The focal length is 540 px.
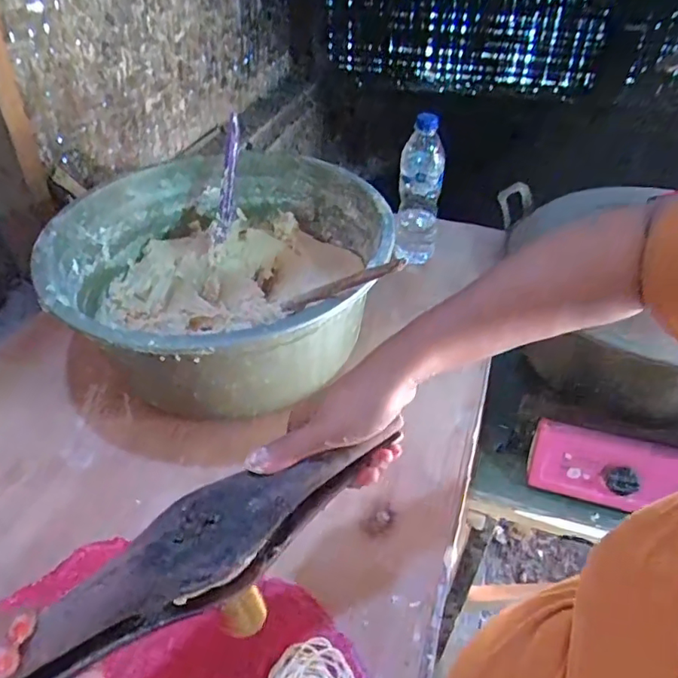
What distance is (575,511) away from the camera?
0.874 m

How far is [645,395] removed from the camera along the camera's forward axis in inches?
27.60

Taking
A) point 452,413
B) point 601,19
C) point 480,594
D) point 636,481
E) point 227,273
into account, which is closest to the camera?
point 452,413

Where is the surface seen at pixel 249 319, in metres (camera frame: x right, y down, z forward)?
(-0.104, -0.023, 0.629)

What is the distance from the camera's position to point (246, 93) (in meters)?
1.684

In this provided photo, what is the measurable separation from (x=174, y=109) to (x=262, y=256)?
0.792 meters

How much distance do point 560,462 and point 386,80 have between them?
1353 mm

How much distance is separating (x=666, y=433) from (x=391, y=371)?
2.105 feet

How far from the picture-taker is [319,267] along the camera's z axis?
0.764 m

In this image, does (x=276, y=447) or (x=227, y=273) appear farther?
(x=227, y=273)

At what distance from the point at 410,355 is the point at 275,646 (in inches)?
10.87

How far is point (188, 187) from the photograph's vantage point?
31.92 inches

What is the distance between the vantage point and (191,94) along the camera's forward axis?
4.564ft

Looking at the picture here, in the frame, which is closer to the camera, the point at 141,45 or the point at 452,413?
the point at 452,413

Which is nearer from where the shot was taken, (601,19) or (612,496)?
(612,496)

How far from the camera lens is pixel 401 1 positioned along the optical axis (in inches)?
73.29

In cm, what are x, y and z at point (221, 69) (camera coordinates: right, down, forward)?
(-32.9, -75.2, 150.9)

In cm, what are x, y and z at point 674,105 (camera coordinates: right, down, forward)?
(98.5, -68.4, 158.6)

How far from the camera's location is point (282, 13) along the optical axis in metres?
1.789

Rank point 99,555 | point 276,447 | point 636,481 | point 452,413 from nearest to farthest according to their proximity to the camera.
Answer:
point 276,447, point 99,555, point 452,413, point 636,481

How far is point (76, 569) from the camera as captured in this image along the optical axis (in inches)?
19.31

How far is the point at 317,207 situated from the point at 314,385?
294 mm

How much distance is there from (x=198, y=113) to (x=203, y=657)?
4.432 ft
